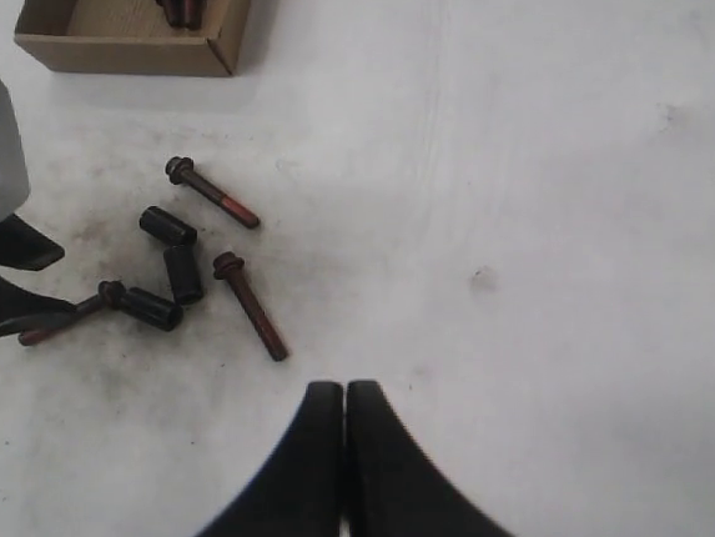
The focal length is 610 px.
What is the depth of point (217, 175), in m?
0.414
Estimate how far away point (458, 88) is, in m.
0.399
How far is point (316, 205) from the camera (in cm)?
39.3
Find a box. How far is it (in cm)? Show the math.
Pixel: (131, 54)
Edge pixels: (15, 29), (243, 29)
Apparent size = 243 − 15 = 228 px
Real size ≈ 16.6 cm
Distance from the camera = focal length × real size ÷ apparent size = 610 × 16.6 ÷ 228 = 44.4 cm
